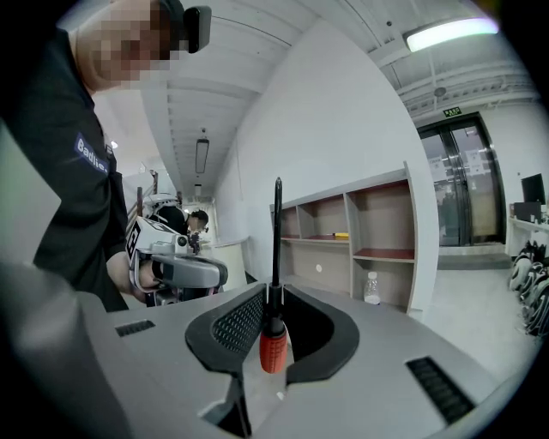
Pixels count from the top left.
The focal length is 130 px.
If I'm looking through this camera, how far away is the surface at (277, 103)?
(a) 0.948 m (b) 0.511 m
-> (a)
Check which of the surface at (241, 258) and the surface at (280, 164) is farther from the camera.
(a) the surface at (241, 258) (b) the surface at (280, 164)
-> (a)
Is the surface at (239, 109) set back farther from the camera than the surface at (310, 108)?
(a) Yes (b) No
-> (a)
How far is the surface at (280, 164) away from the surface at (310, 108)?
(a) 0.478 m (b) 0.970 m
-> (a)
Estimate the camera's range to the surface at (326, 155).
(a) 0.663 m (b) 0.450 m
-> (a)
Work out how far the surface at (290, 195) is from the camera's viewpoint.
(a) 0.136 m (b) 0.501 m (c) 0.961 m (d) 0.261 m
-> (c)
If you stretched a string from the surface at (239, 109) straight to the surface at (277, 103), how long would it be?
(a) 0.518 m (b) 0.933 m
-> (b)
